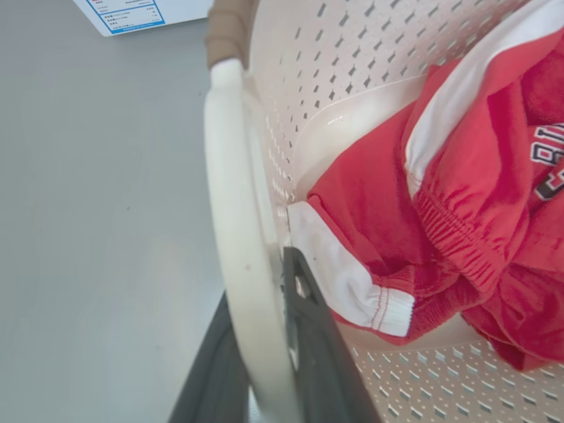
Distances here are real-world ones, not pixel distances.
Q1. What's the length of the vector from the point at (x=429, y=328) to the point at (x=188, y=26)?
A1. approx. 0.251 m

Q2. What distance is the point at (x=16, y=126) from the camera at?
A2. approx. 0.226 m

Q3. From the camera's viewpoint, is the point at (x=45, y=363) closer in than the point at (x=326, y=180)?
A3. no

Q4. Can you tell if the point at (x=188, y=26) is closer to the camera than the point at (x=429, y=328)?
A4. no

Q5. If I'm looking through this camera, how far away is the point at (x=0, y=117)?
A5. approx. 0.225 m

